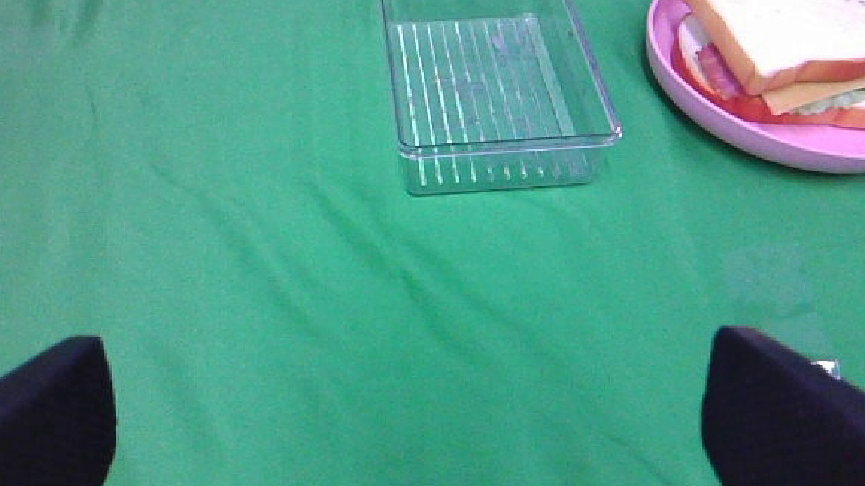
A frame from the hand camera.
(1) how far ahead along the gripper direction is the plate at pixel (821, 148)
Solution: 328 mm
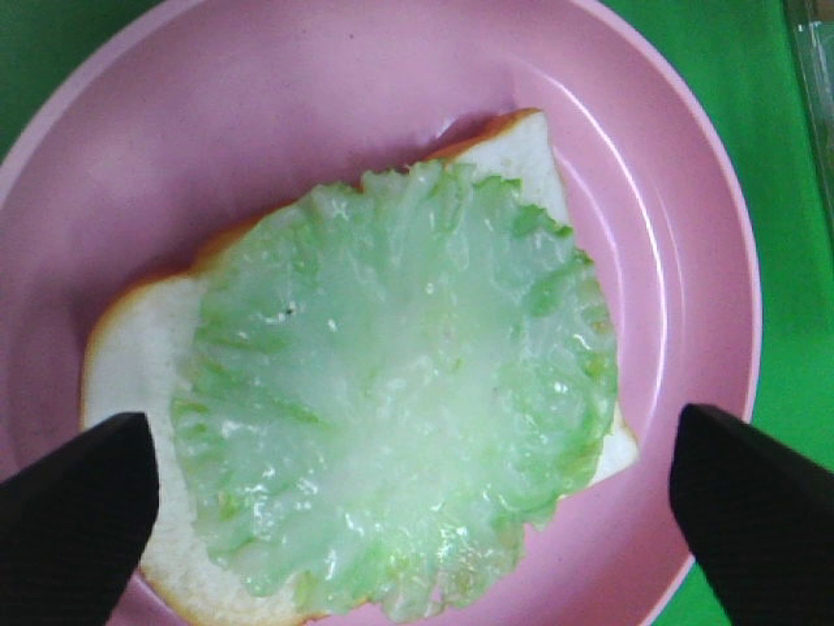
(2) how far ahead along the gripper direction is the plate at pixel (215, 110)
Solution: 55 mm
